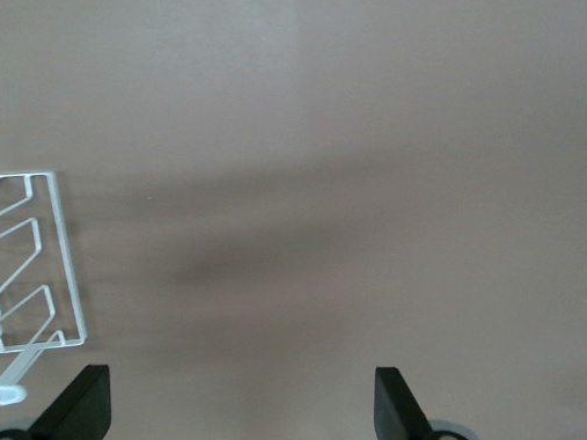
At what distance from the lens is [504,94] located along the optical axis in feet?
1.781

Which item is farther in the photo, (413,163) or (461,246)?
(461,246)

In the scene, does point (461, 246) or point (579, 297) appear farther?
point (579, 297)

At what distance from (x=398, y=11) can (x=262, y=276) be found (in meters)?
0.355

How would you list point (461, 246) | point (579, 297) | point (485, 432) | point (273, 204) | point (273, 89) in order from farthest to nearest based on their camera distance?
point (485, 432)
point (579, 297)
point (461, 246)
point (273, 204)
point (273, 89)

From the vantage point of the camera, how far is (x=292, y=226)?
564mm

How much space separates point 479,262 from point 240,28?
423 mm

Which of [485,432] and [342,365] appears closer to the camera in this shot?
[342,365]

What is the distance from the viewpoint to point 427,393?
2.157ft

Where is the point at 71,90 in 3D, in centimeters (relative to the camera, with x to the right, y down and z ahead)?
(-25.1, -14.6, 48.9)

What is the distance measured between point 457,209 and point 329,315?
0.216 m

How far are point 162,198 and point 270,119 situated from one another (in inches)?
6.31

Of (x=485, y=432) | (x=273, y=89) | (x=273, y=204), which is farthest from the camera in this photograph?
(x=485, y=432)

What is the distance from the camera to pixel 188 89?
0.502 metres

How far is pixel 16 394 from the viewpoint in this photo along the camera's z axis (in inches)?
16.84

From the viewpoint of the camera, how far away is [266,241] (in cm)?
56.6

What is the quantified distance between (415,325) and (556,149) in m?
0.289

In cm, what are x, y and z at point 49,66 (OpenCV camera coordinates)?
(-27.2, -17.1, 47.9)

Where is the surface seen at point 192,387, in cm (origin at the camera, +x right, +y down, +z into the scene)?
(-13.9, 22.9, 61.6)

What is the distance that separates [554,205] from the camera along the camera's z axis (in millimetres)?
593

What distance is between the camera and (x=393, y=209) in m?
0.571

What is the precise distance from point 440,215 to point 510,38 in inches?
8.80

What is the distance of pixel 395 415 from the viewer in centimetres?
12.5
